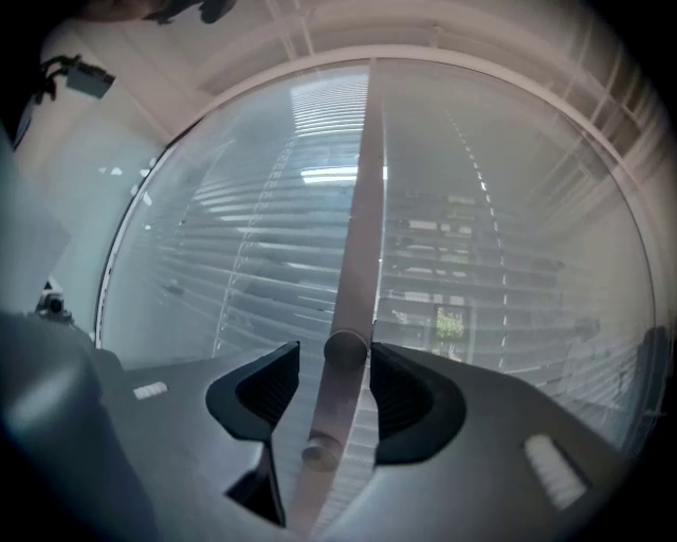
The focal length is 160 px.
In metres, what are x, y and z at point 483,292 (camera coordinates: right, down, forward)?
(0.145, 0.026, 0.122)

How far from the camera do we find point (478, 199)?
0.484ft

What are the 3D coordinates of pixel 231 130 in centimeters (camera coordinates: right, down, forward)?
(-35.4, -46.1, 38.9)

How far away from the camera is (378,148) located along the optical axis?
145 millimetres

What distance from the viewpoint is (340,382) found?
0.096m

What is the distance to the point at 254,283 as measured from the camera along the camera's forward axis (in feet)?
0.591

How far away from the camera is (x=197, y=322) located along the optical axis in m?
0.181

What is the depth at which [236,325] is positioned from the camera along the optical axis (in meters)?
0.169

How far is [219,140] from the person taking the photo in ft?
1.269

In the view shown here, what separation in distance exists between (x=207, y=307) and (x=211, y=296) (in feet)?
0.051

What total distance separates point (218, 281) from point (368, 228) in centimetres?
20.5

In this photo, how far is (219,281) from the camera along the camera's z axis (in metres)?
0.191

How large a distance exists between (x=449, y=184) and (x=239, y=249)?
0.285m

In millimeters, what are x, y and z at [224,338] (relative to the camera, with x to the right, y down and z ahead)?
(-137, 90, 166)

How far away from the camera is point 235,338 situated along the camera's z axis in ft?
0.539
